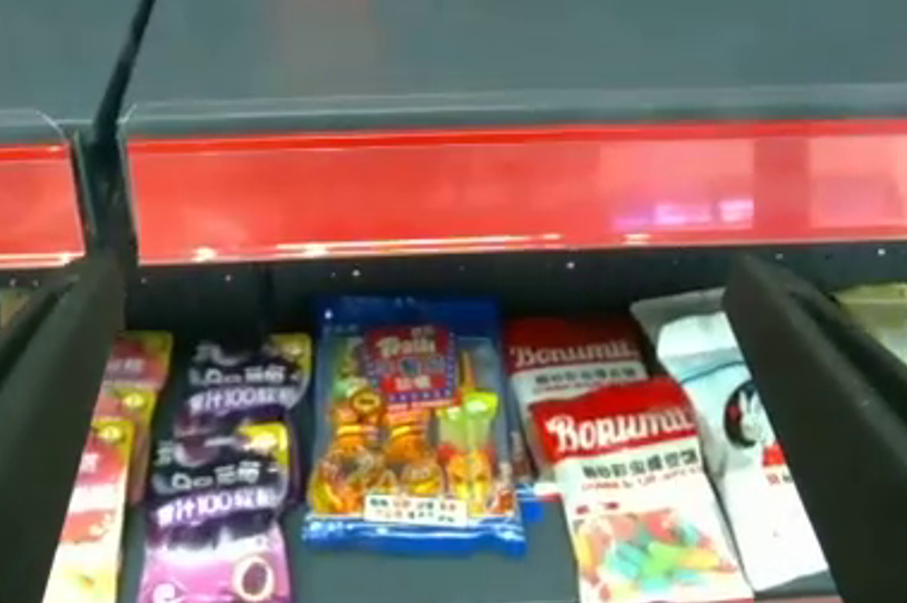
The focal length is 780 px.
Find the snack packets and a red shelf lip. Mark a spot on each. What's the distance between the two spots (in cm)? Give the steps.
Snack packets: at (408, 434), depth ≈ 61.1 cm
Red shelf lip: at (563, 183), depth ≈ 25.0 cm
Difference in the image plane ≈ 13.9 cm
Depth difference = 61.1 − 25.0 = 36.1 cm
Distance = √(difference in the image plane² + depth difference²) = √(13.9² + 36.1²) = 38.7 cm
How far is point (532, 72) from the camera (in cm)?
26.1
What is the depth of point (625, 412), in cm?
60.9
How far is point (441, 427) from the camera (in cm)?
61.6
